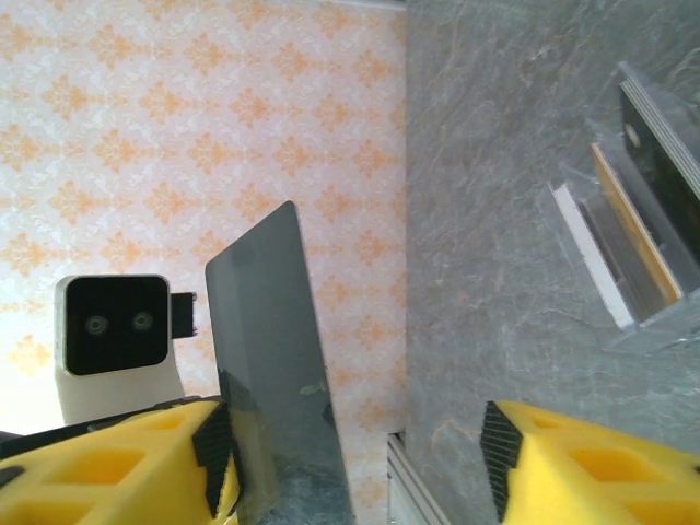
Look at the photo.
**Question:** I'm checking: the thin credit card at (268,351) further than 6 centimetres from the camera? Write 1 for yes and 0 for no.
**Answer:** 1

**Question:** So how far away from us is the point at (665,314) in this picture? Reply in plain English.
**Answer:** The distance between the camera and the point at (665,314) comes out to 18.6 centimetres.

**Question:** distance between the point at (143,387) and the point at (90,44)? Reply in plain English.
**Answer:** Measured point to point, the point at (143,387) and the point at (90,44) are 58.9 centimetres apart.

